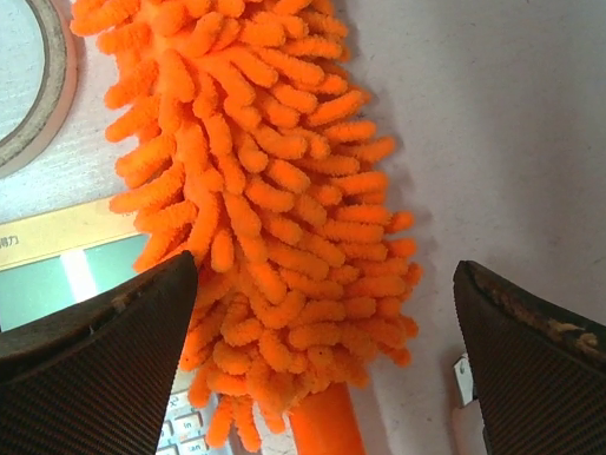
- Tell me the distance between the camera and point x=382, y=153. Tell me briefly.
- About 17.6 centimeters from the camera.
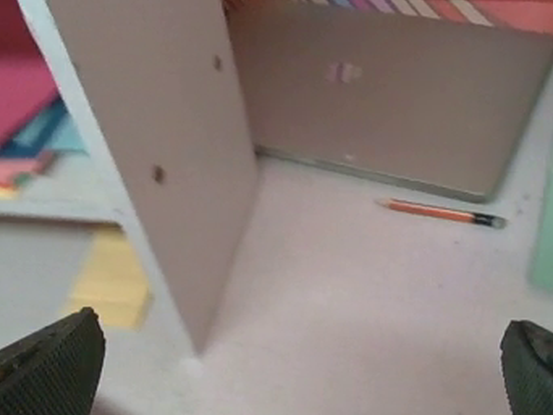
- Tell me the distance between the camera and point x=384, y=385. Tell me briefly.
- About 33.6 centimeters from the camera.
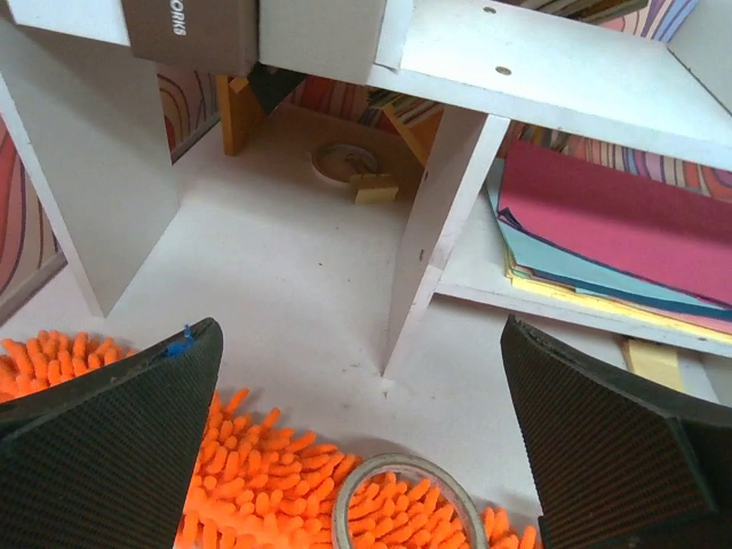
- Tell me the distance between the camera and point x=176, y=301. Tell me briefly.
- About 39.2 centimeters from the camera.
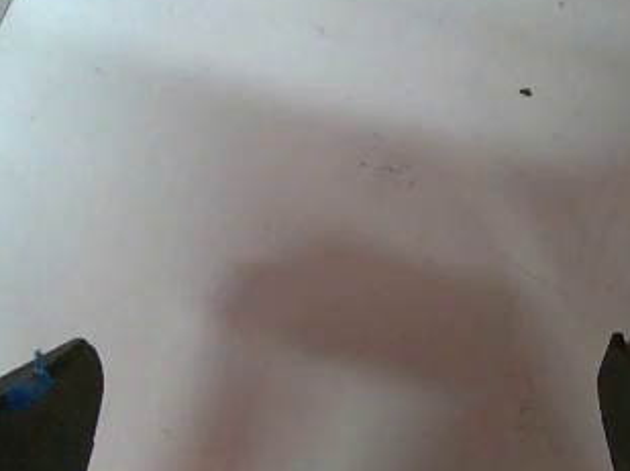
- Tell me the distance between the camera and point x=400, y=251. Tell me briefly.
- About 20.1 centimeters from the camera.
